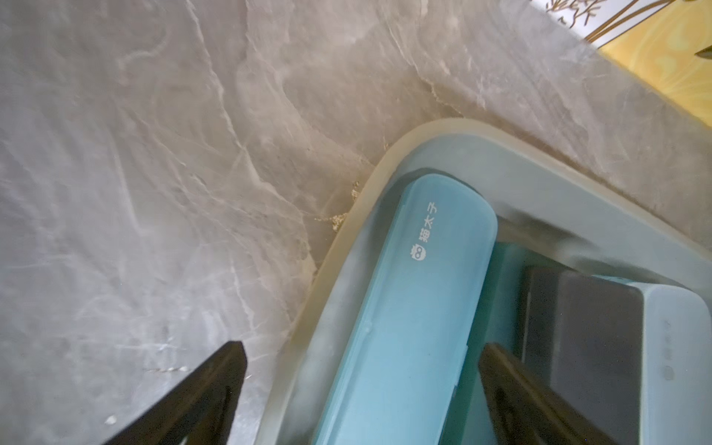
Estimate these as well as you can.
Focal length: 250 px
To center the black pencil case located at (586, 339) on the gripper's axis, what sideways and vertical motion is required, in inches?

The alignment correction needed for the black pencil case located at (586, 339) in gripper coordinates is 5.3 inches right and 1.5 inches down.

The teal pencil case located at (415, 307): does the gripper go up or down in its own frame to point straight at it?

To aim directly at the teal pencil case located at (415, 307), the end effector must shift, in its own frame, down.

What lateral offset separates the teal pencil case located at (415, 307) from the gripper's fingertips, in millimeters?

It's 38 millimeters right.

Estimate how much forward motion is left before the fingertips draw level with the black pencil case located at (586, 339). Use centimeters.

About 3.8 centimeters.

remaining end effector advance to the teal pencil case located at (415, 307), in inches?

The teal pencil case located at (415, 307) is 2.2 inches ahead.

